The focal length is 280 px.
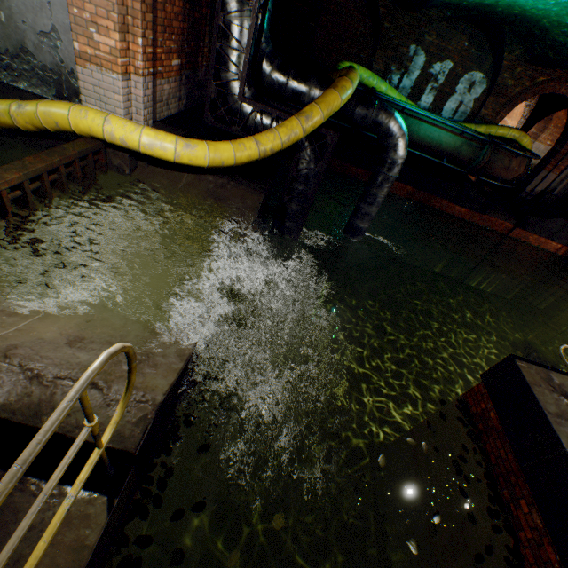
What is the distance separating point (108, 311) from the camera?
3045 mm

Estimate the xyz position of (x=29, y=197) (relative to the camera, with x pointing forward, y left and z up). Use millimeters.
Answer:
(3535, 3165, 1077)

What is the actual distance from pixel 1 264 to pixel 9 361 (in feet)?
5.22

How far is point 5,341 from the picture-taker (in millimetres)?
2291

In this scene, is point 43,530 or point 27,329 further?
point 27,329

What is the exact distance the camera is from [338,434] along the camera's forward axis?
25.3 feet

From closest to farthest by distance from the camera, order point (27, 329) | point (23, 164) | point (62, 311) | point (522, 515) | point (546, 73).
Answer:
point (27, 329) < point (62, 311) < point (23, 164) < point (522, 515) < point (546, 73)

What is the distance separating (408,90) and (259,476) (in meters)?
15.1

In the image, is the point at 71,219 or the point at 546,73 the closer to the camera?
the point at 71,219

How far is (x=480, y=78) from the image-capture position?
11.6 m

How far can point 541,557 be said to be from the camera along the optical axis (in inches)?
134

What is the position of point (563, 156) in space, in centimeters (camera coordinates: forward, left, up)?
(1288, -1265, 577)

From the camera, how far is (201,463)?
620 cm

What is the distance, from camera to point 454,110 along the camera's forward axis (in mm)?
12359

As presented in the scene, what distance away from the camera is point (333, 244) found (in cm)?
1451

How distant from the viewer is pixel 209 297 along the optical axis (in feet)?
14.0

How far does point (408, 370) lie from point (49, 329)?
435 inches

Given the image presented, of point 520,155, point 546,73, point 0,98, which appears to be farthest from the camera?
point 546,73

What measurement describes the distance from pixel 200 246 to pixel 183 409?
253 cm

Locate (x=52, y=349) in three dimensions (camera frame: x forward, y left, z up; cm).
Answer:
(239, 194, -55)

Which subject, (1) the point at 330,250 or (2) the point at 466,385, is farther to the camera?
(1) the point at 330,250

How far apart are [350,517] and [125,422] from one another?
258 inches

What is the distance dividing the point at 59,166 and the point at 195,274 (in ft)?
7.42
